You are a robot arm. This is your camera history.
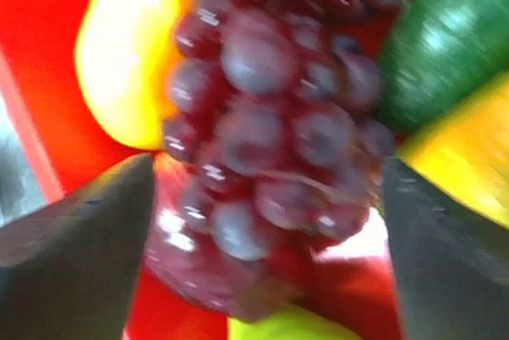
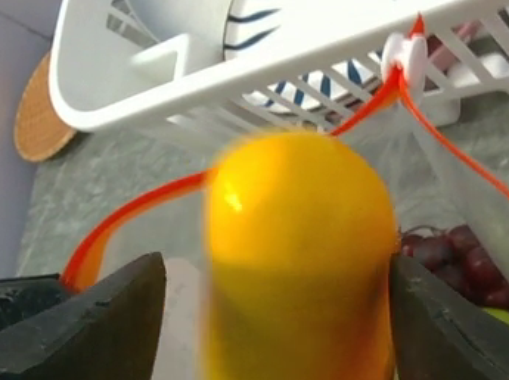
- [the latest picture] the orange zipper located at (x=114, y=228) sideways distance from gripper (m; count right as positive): -0.048
